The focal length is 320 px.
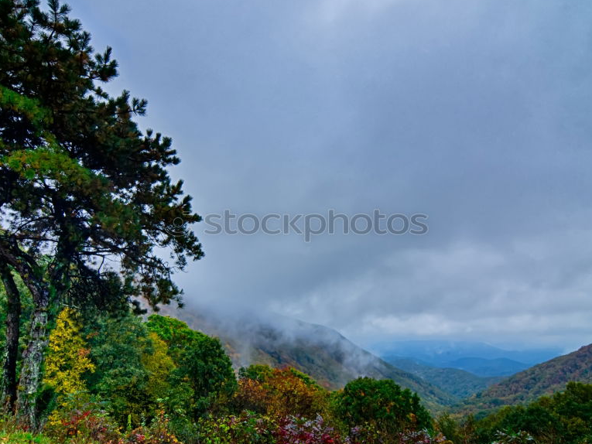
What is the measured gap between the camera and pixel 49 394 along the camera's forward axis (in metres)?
9.69

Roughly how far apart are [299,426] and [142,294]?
651 cm

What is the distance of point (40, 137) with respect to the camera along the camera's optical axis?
9295mm

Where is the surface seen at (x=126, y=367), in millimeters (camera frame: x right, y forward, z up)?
(-11622, 21843, -9964)

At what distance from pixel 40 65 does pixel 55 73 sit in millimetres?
324

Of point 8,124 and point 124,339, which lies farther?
point 124,339

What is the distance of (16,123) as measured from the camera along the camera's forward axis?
30.1ft

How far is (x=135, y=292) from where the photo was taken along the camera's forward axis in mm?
10706

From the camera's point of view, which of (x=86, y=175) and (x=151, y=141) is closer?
(x=86, y=175)

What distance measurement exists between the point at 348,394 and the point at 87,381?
19.7m

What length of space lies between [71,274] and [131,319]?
14.3 m

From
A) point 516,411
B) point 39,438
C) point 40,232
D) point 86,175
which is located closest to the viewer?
point 39,438

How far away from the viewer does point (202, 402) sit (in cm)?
1308

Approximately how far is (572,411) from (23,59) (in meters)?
46.4

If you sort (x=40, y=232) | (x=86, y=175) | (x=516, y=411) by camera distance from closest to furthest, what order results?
(x=86, y=175)
(x=40, y=232)
(x=516, y=411)

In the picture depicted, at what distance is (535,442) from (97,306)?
12.4 m

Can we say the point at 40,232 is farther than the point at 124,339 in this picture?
No

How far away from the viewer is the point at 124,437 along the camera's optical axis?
7.26 m

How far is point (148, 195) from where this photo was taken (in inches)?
405

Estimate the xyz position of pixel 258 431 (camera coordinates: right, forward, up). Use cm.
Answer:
(-87, 728, -480)

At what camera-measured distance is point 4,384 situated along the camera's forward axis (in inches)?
345

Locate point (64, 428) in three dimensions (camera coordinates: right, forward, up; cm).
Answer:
(-517, 710, -461)

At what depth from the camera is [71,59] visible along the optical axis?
8.23 meters
